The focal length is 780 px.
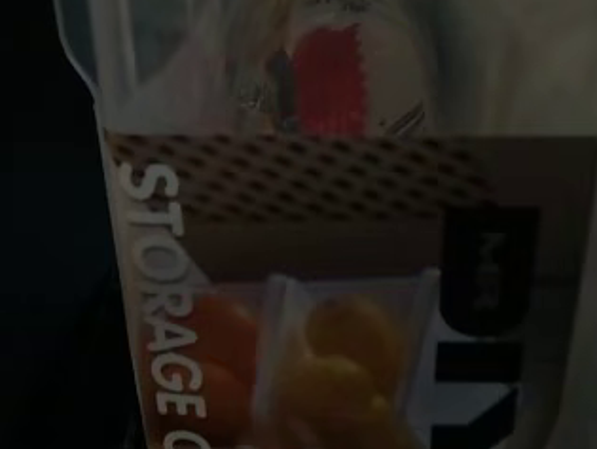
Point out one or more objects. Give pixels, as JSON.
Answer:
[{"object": "clear storage container", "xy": [467, 161]}]

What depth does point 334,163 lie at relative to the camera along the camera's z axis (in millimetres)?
61

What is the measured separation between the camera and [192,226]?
64 millimetres

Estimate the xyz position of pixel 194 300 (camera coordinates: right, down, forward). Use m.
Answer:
(-0.009, 0.006, 0.066)

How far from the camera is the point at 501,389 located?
0.066 meters

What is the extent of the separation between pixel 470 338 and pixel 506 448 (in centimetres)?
1.0

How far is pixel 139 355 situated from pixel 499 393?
1.20 inches

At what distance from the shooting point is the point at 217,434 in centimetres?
6.9

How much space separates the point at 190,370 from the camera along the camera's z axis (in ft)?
0.222

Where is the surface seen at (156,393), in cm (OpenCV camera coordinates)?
(-1.2, 1.4, 6.8)

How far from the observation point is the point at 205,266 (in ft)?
0.213

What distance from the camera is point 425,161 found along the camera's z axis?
60mm

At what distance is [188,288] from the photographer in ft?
0.215
